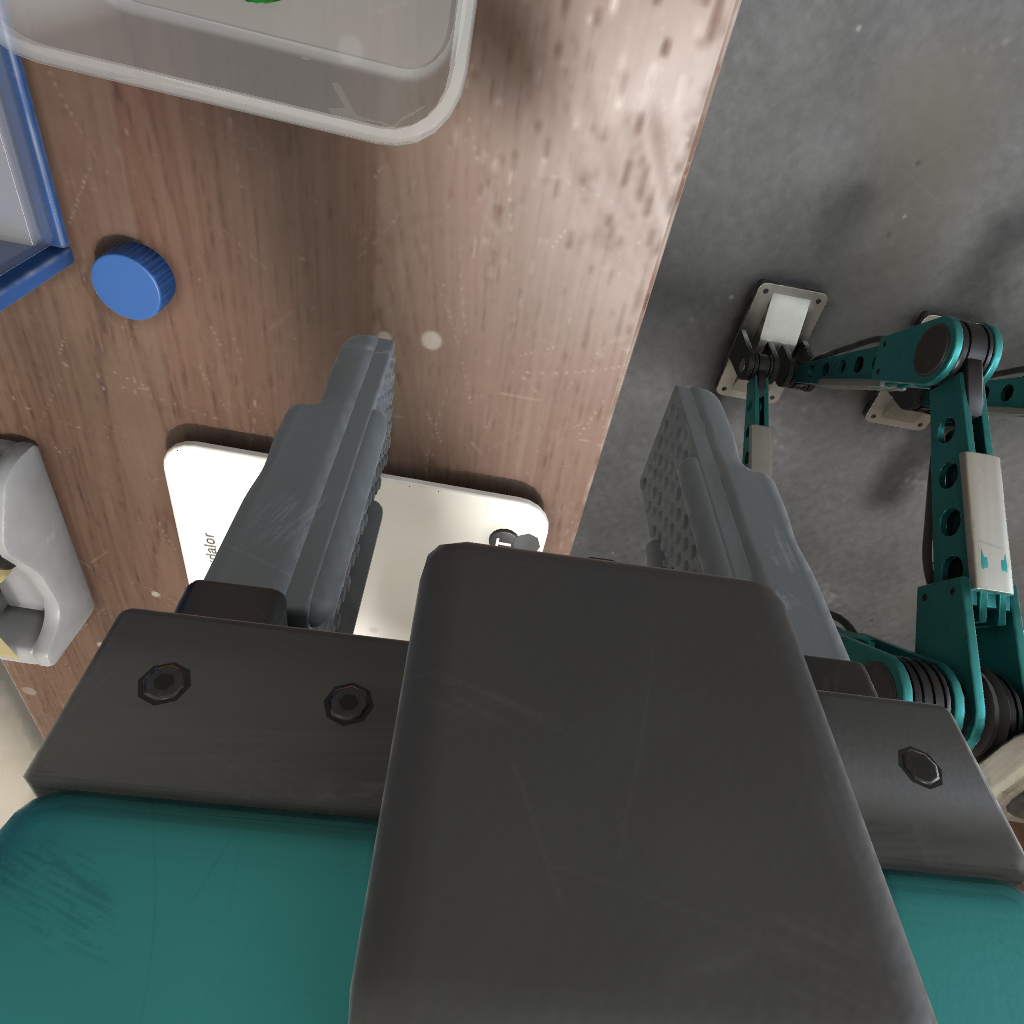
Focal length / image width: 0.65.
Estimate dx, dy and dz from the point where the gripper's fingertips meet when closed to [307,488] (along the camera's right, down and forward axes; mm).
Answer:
(-35, 19, -53)

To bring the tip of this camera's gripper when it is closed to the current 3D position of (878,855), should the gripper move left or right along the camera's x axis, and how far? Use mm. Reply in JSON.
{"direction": "right", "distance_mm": 32}

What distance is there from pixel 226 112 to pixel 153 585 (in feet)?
1.049

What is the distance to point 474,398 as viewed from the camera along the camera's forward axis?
359mm

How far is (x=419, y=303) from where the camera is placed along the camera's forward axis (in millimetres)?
327

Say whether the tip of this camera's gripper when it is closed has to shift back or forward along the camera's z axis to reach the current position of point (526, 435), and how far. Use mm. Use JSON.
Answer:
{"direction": "forward", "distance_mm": 215}

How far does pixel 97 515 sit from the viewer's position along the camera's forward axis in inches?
17.10

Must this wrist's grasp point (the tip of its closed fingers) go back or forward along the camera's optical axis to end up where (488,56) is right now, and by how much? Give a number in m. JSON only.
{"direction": "forward", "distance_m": 0.103}

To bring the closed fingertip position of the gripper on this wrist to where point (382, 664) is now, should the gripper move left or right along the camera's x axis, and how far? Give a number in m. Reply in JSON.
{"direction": "left", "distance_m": 0.017}

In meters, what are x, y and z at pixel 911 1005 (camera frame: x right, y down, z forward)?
(0.021, 0.026, 0.036)

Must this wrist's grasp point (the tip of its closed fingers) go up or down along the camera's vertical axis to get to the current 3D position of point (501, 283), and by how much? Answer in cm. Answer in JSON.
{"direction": "up", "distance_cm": 8.4}

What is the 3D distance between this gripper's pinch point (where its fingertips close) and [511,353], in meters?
0.192

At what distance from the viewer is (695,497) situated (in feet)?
0.400

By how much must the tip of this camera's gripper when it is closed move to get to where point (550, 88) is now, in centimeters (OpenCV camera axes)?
(1.2, -14.3, 10.9)

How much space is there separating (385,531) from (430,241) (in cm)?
16.7

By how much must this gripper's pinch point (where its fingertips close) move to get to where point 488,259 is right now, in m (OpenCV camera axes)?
(-0.014, -0.093, 0.154)

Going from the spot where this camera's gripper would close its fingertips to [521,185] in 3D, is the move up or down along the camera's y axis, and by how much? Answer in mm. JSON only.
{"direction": "up", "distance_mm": 116}

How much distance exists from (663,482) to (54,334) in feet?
1.143

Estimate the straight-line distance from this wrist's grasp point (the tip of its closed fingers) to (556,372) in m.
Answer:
0.196

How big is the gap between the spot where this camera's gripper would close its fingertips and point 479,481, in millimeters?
239
